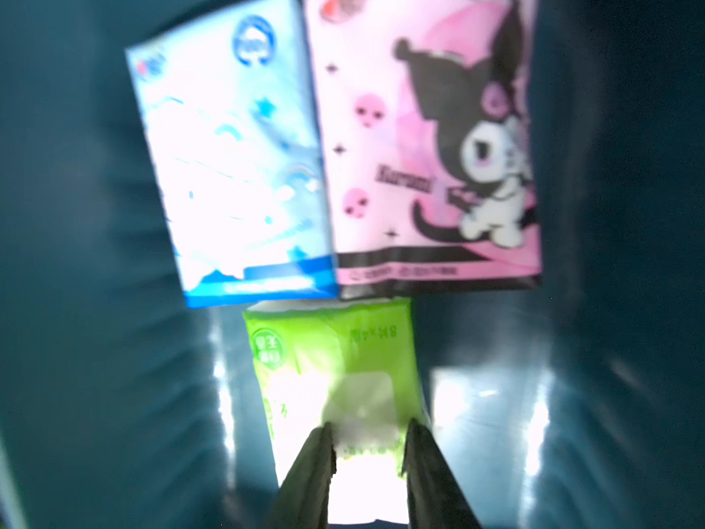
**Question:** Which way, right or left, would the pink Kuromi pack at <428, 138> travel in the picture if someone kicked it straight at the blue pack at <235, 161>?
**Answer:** left

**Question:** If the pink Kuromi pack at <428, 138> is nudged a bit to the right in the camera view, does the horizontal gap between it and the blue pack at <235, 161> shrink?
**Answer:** no

